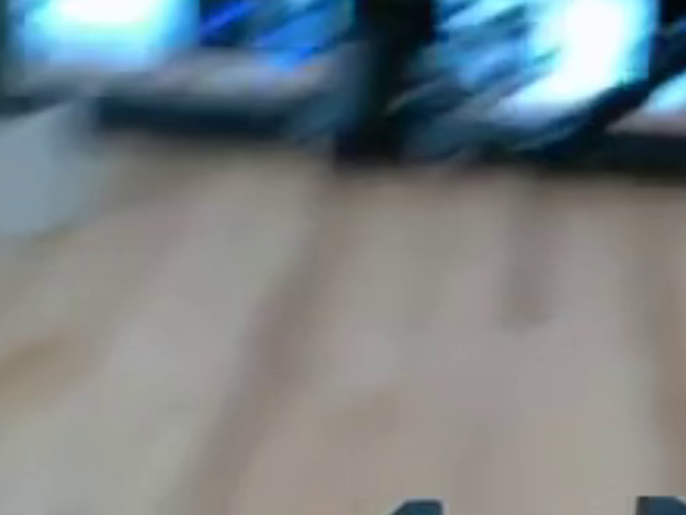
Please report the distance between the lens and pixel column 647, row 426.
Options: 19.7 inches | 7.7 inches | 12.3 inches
19.7 inches
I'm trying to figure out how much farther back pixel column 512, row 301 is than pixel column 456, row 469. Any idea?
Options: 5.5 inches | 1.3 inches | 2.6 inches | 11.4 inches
5.5 inches
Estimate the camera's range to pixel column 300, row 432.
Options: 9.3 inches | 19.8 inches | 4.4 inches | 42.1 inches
19.8 inches
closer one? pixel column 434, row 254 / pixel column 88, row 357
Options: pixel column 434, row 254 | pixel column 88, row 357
pixel column 88, row 357
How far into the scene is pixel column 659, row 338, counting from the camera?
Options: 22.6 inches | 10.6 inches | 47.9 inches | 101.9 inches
22.6 inches
